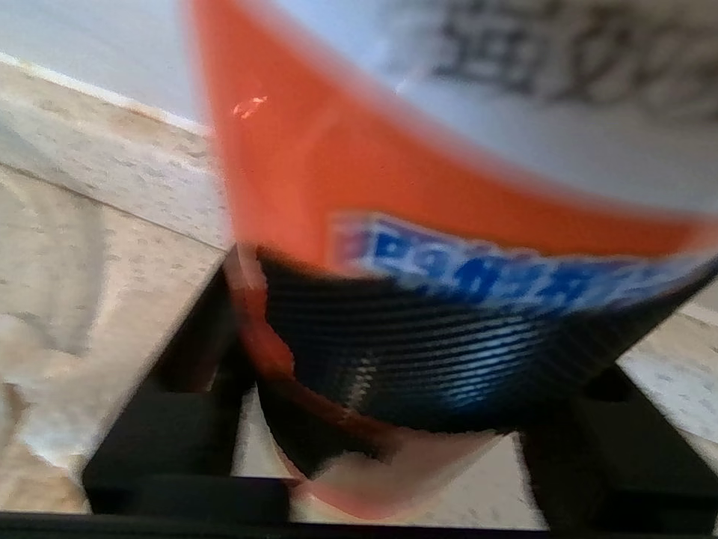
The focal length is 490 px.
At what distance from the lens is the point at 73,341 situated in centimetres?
15.1

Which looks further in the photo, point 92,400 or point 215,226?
point 215,226

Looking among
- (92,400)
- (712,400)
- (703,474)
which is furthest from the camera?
(712,400)

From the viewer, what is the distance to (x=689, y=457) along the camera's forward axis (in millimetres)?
76

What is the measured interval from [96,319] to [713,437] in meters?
0.221

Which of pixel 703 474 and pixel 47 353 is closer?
pixel 703 474

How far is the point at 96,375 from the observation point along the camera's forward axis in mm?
132

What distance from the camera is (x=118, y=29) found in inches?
6.19

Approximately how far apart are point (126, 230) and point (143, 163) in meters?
0.033

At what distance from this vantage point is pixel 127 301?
163 mm

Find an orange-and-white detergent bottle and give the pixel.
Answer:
[377, 164]

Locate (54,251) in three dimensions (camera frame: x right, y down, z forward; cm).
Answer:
(-11.4, -0.7, 17.4)

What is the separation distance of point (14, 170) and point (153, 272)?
0.272ft

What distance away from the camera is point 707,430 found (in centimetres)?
17.8

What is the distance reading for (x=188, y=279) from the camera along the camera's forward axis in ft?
0.566

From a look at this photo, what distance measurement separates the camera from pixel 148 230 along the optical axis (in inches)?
7.34

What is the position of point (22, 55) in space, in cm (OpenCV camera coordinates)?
(-11.8, -7.5, 16.2)

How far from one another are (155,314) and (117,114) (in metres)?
0.070
